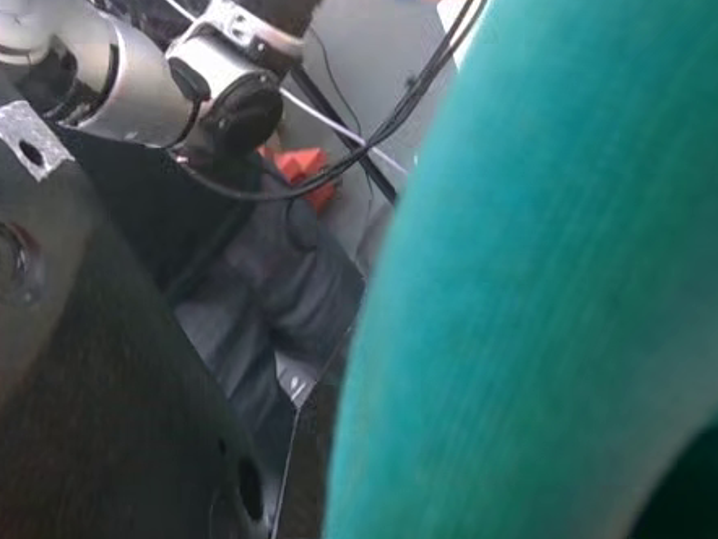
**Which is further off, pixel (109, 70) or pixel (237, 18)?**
Pixel (237, 18), by depth.

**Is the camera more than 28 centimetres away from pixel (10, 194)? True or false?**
false

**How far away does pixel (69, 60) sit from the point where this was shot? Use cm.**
Roughly 31.7 centimetres from the viewpoint.

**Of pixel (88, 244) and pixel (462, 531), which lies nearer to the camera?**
Pixel (462, 531), by the look of it.

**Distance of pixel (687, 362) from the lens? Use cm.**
It's 5.4 centimetres away.

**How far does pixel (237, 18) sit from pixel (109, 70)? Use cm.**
Somewhere around 10.8 centimetres.

